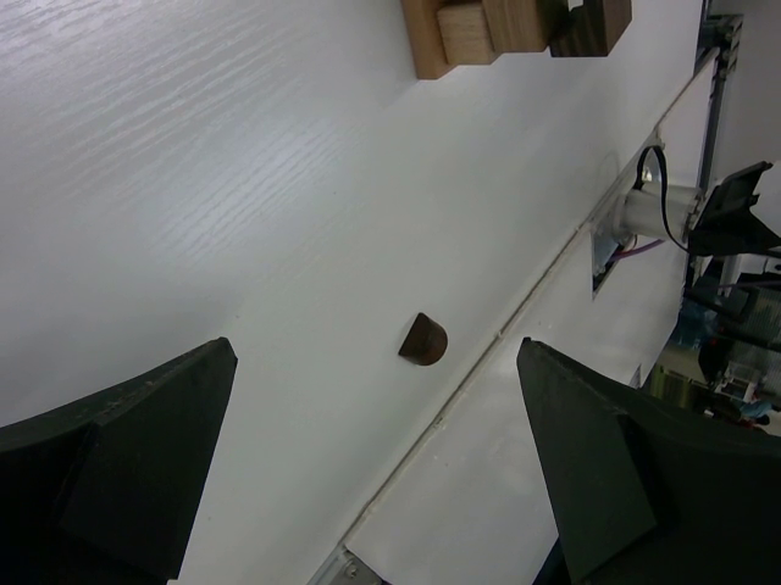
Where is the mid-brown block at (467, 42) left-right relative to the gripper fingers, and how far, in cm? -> That's 4.8 cm to the right.
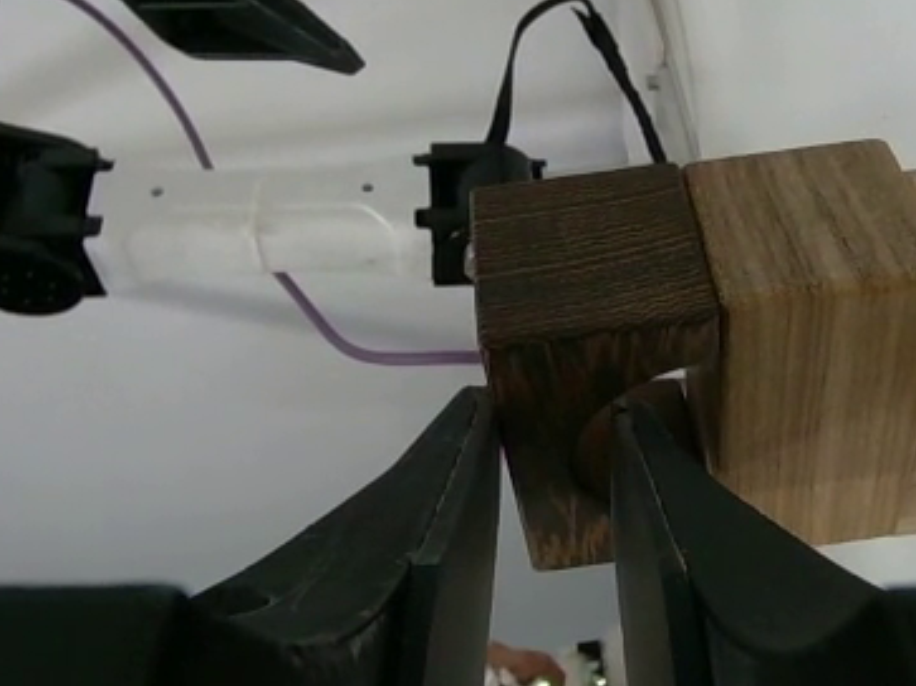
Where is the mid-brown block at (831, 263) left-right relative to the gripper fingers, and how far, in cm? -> That's 3.5 cm to the right.
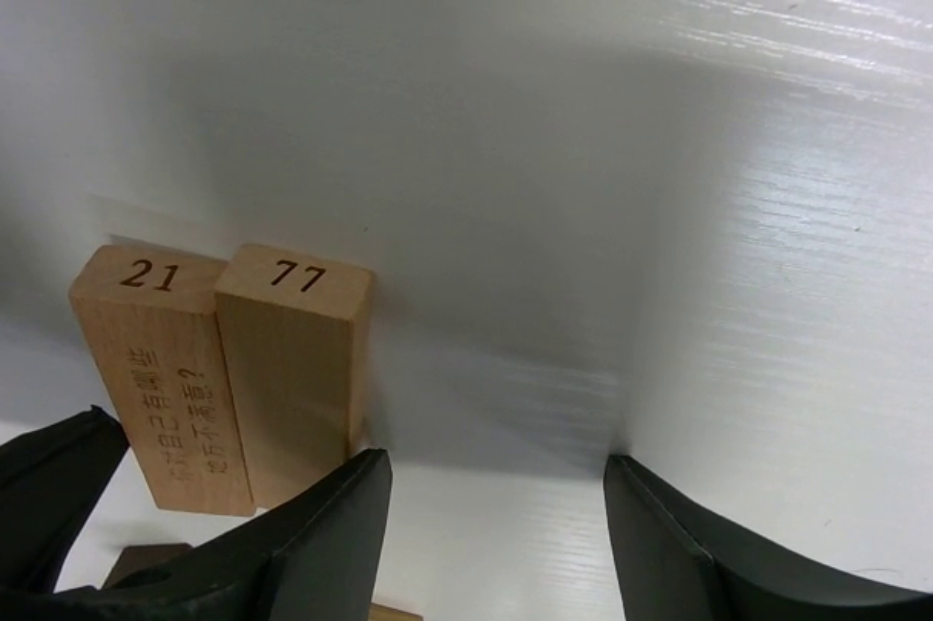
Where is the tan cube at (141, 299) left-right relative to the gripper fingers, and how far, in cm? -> That's 5.9 cm to the left.
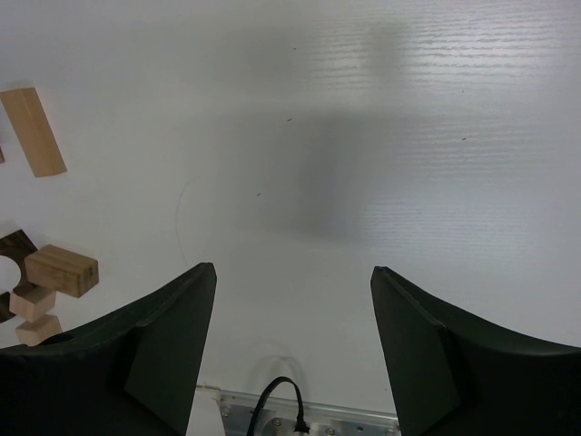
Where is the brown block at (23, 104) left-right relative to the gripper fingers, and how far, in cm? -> That's 22.6 cm to the left.
